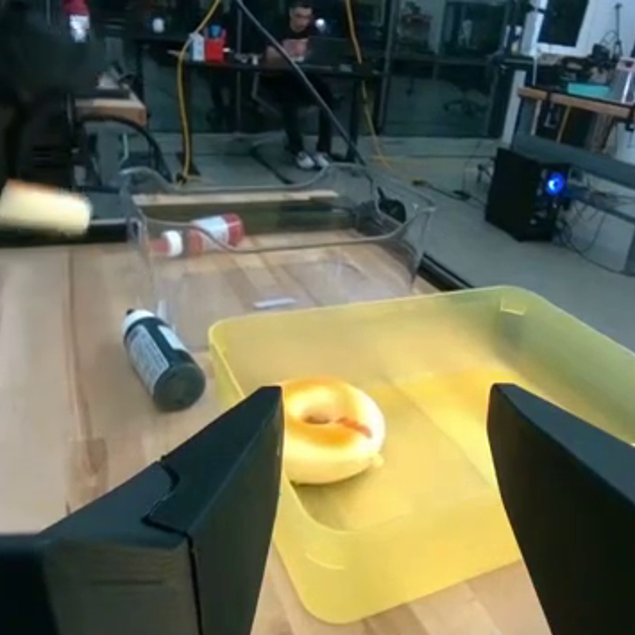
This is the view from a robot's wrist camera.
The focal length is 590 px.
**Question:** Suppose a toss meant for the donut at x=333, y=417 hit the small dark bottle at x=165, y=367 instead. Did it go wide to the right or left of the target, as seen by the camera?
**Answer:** Left

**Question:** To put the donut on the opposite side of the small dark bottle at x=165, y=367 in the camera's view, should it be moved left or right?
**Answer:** Left

